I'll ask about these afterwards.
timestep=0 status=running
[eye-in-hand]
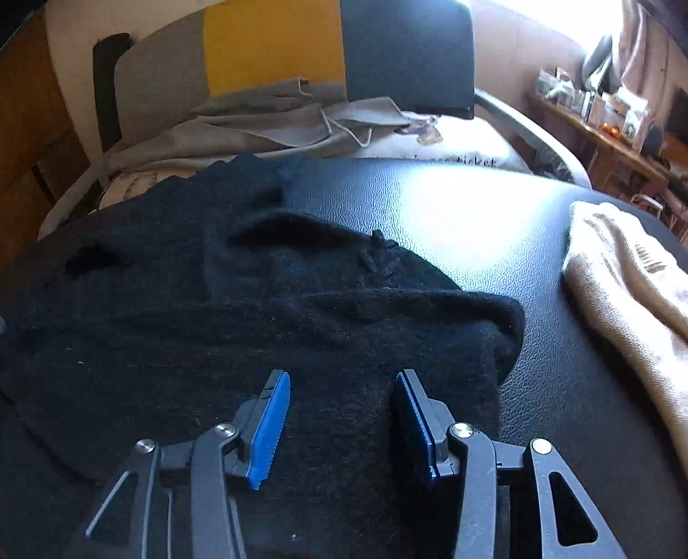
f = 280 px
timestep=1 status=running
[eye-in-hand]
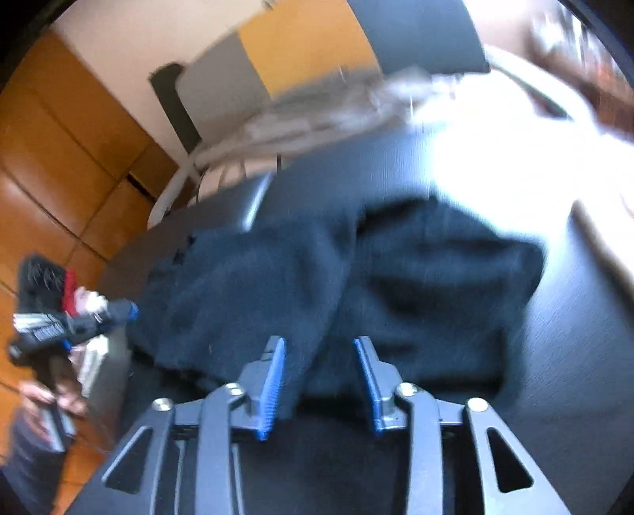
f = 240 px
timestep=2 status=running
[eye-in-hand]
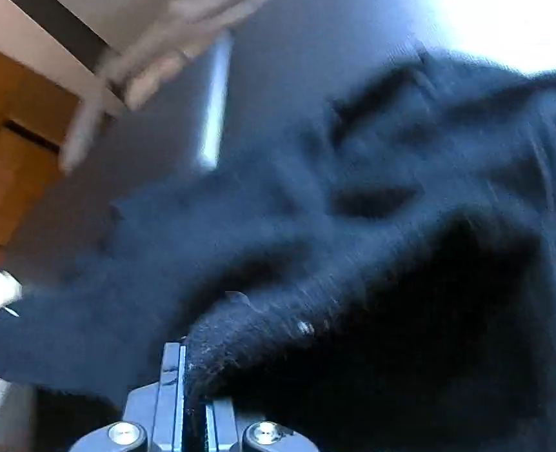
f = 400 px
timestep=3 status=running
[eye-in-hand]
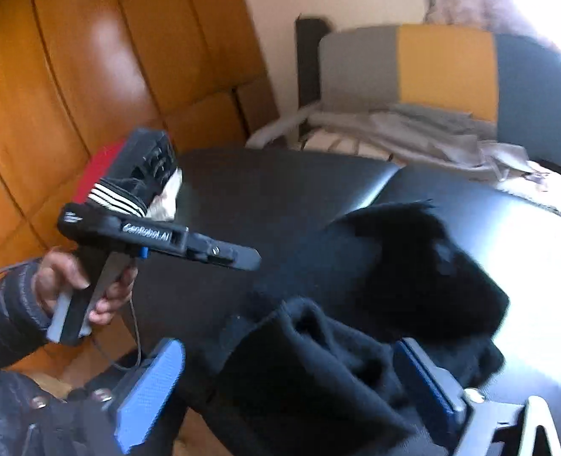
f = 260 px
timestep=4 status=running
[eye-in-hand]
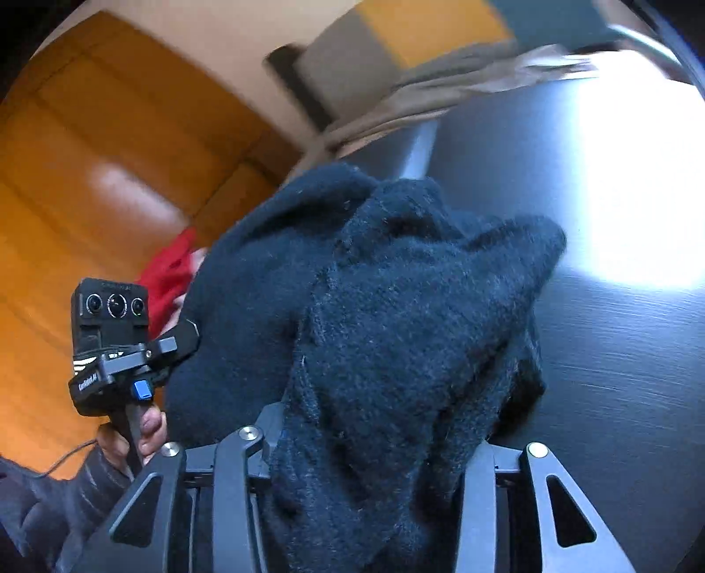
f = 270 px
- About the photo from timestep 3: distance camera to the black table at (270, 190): 0.503 metres
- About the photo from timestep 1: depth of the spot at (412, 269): 0.145 metres
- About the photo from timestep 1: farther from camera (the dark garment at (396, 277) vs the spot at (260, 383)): the dark garment at (396, 277)
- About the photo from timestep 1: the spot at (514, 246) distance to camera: 0.119 metres
